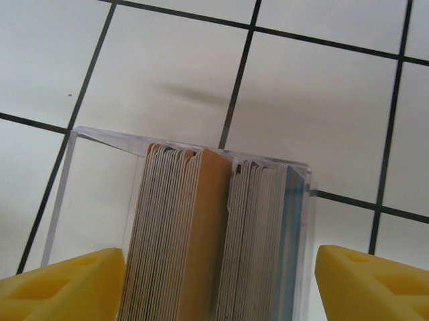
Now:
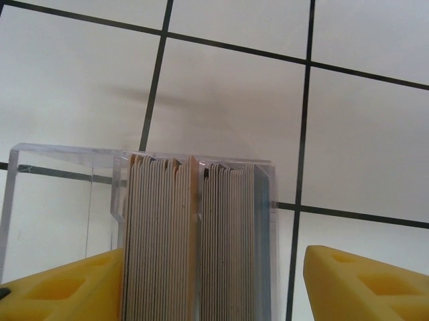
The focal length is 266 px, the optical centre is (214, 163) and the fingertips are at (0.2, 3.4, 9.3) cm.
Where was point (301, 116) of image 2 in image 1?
[388, 118]
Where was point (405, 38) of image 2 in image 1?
out of view
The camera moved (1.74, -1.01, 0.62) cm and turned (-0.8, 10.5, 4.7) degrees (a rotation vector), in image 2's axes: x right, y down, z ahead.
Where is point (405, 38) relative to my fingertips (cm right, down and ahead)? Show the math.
Same point in image 1: out of view, so can't triangulate
Estimated depth: about 19.7 cm
Right of the camera: about 14.3 cm
Down from the camera: about -9.4 cm
From the fingertips = (right, down, depth) - fingertips = (14.3, -9.4, 19.7) - (0.2, 3.4, 9.3) = (14.1, -12.8, 10.4) cm
Between the fingers? no
